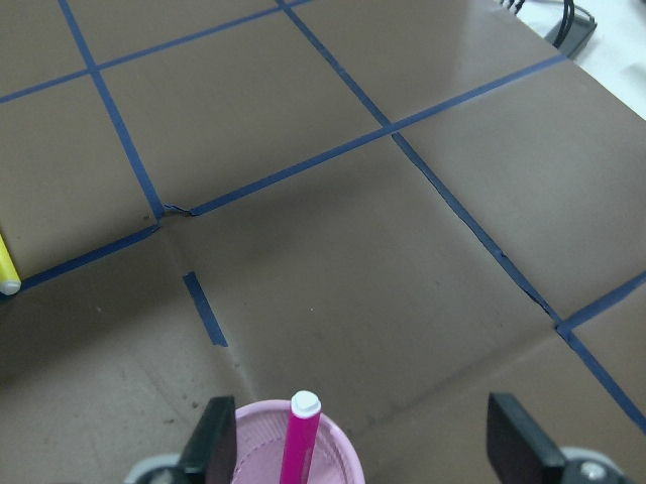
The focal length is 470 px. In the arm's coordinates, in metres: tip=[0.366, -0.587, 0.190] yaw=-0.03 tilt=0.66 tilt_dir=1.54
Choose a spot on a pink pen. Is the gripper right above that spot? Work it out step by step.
Pink pen: at (306, 405)
Going straight down, the gripper lands at: (350, 453)
Offset right in the image ~ -0.022 m
Offset up in the image ~ 0.018 m
Image right, in the arm's axes = (cos(yaw), sin(yaw)) = (cos(-0.03), sin(-0.03)) = (1.000, -0.030)
Image up, in the arm's axes = (-sin(yaw), cos(yaw)) = (0.030, 1.000)
Move = offset right * image right + offset up * image up = -0.022 * (1.000, -0.030) + 0.018 * (0.030, 1.000) = (-0.021, 0.019) m
Goal = tip + move = (0.366, -0.587) + (-0.021, 0.019) = (0.345, -0.568) m
Length of the move = sqrt((-0.021)**2 + 0.019**2) = 0.028 m
Lined up (within 0.02 m)? 0.028 >= 0.02, so no
